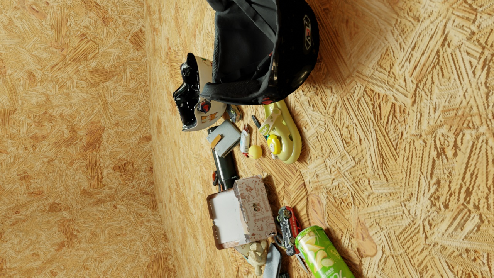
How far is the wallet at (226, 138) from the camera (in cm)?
117.4
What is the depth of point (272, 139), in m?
0.968
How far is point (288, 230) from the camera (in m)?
0.855
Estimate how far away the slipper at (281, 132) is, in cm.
84.4
